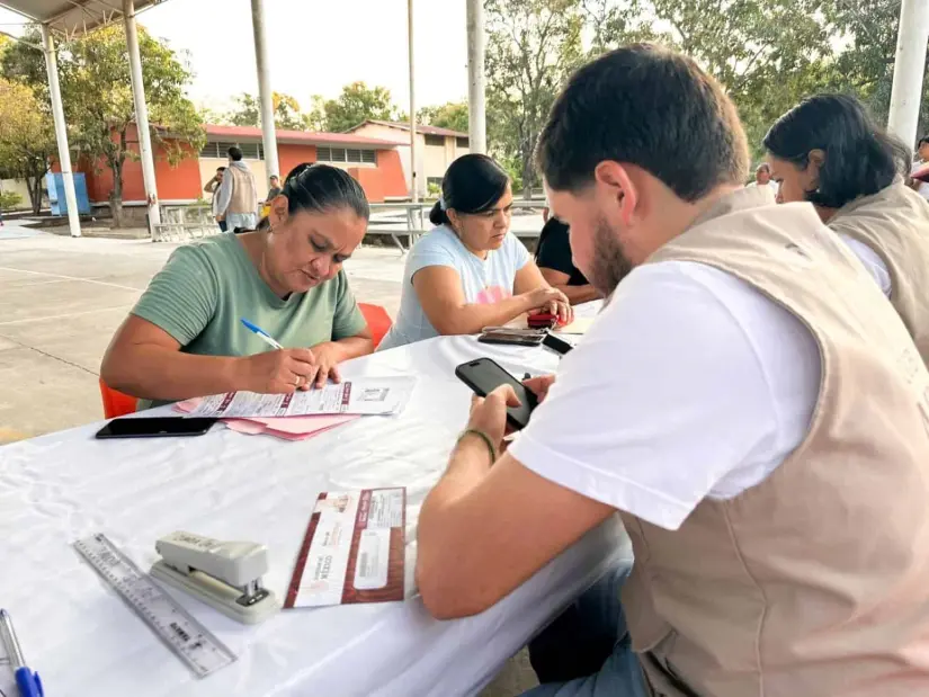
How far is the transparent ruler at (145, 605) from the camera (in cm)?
70.3
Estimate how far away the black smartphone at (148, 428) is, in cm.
124.3
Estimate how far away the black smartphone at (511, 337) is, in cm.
196.1
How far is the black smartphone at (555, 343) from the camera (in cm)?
184.5
